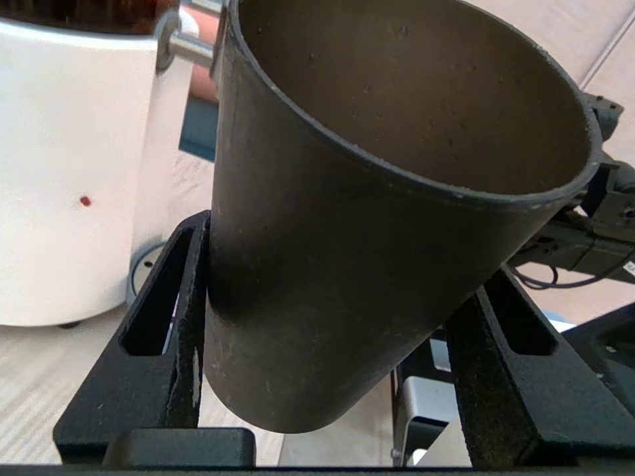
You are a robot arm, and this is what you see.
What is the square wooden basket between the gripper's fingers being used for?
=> The object between the fingers is a round, smooth, dark cup-like container, not a square wooden basket.
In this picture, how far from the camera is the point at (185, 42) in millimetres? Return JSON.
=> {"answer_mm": 268}
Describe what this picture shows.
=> A black two-fingered gripper is around a dark, tapered cup-like container, with a rounded white appliance-like object on the left and black mechanical parts on the right.
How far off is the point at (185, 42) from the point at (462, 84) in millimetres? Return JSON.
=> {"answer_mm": 216}
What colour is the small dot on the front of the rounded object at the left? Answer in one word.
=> Red
